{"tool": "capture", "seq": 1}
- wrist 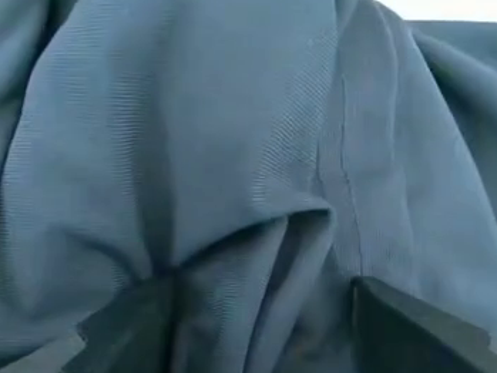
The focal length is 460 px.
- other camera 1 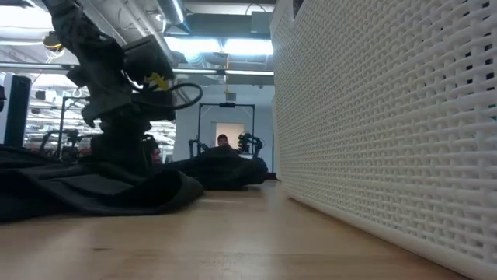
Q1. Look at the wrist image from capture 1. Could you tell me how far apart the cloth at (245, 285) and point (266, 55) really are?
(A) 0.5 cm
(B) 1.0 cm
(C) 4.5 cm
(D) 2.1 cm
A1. C

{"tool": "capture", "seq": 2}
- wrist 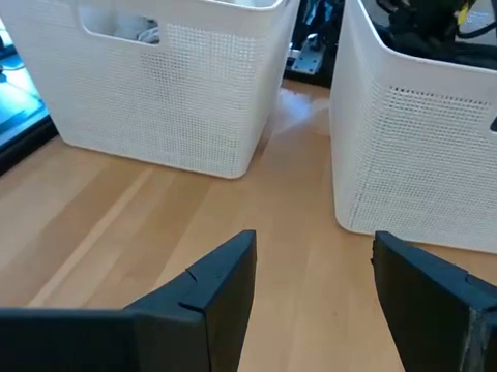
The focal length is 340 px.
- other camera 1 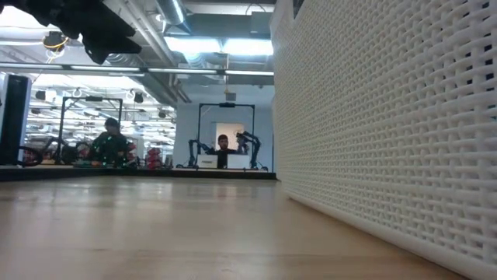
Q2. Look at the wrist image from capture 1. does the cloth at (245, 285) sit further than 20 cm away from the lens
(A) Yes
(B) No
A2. B

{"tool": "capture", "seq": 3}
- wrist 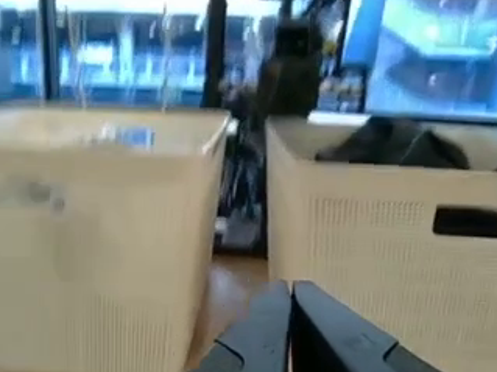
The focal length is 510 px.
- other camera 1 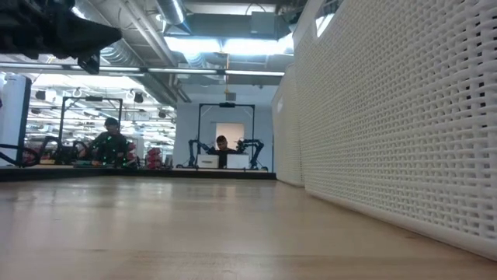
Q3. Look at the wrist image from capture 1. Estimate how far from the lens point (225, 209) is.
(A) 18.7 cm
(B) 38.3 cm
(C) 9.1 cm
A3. C

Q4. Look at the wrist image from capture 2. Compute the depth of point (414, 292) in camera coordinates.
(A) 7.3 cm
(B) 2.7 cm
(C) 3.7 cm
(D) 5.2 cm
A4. A

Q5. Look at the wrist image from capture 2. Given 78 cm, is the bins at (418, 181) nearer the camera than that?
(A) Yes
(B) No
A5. A

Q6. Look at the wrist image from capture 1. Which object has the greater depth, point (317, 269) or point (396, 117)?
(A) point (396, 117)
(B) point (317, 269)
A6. A

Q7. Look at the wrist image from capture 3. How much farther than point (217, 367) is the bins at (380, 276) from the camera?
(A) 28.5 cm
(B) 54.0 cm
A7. A

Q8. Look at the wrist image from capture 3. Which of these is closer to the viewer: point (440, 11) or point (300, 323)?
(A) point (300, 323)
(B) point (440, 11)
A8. A

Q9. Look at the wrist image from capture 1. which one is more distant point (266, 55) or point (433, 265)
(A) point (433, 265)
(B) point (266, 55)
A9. A

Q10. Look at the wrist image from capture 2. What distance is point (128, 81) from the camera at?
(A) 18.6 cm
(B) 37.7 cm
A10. B

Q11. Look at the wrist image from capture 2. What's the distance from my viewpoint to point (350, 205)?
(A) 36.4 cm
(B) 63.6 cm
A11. A

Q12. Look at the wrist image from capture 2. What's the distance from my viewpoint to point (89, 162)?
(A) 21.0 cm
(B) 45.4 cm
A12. B

